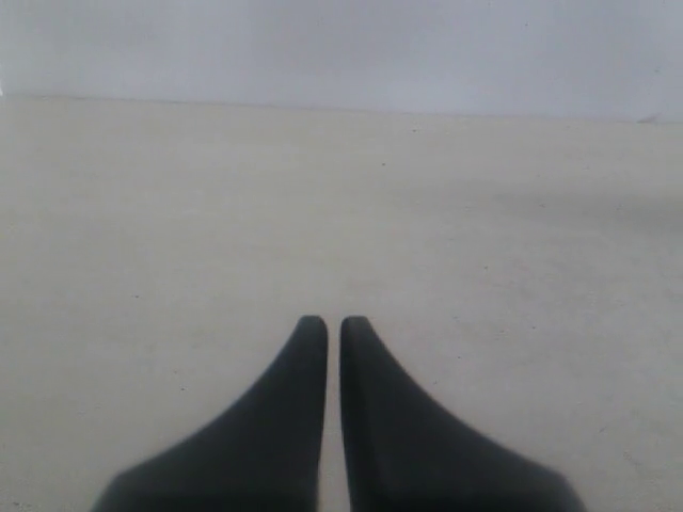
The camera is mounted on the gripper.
closest to lens, the spot at pixel (599, 244) or the spot at pixel (456, 401): The spot at pixel (456, 401).
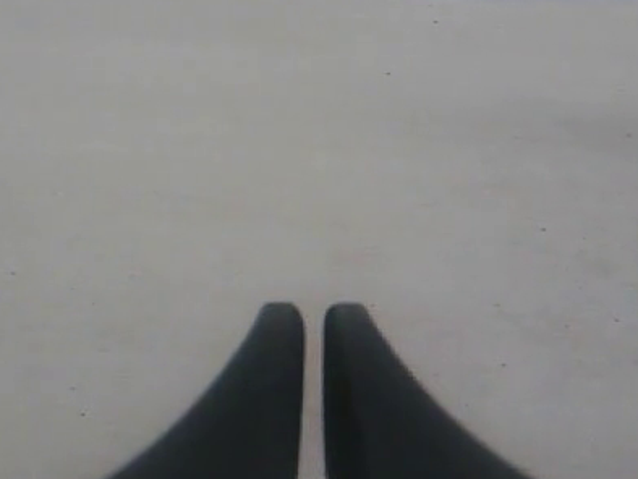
closest to lens, the spot at pixel (604, 110) or the spot at pixel (391, 295): The spot at pixel (391, 295).
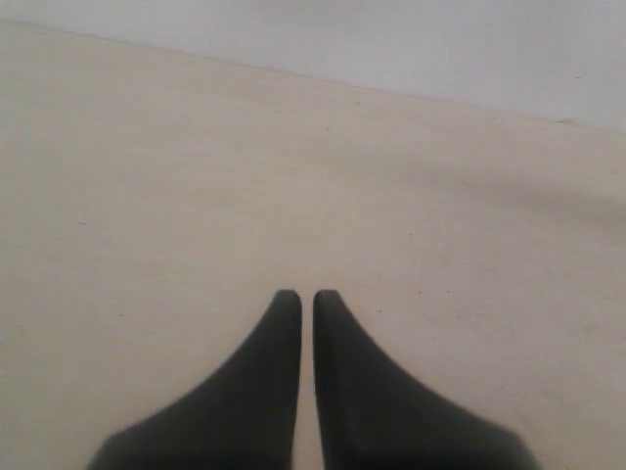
closest to lens, the spot at pixel (295, 194) or the spot at pixel (370, 67): The spot at pixel (295, 194).
